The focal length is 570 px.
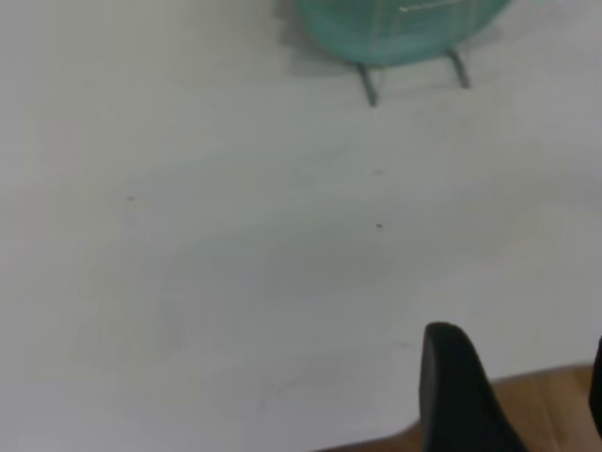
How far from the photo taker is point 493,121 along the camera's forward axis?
0.493 metres

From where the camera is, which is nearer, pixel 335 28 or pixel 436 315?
pixel 436 315

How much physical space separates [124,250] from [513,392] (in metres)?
0.314

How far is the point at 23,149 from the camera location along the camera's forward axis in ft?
1.704

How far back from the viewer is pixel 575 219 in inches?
17.73

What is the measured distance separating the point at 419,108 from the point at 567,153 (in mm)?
126

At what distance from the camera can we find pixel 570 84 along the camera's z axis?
50.2 cm

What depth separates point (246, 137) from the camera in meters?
0.507

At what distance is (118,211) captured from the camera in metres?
0.486

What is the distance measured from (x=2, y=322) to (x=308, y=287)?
0.785 ft

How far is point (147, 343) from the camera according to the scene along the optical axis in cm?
43.7

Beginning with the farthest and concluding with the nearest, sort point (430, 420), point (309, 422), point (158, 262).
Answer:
point (158, 262) → point (309, 422) → point (430, 420)

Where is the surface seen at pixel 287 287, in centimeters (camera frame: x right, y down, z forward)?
(-1.6, 4.3, 44.6)

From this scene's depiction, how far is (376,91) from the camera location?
51.5 centimetres

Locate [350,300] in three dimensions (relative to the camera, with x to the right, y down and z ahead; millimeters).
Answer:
(33, 52, 438)

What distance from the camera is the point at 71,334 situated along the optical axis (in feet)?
1.457

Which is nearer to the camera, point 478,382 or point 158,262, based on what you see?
point 478,382

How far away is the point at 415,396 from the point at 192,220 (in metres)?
0.223

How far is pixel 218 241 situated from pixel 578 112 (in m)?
0.320

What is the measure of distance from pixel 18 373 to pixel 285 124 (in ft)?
0.953

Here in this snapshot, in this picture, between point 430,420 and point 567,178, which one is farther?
point 567,178

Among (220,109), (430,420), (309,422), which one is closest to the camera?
(430,420)

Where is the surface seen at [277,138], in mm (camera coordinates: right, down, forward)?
(-27, -82, 503)
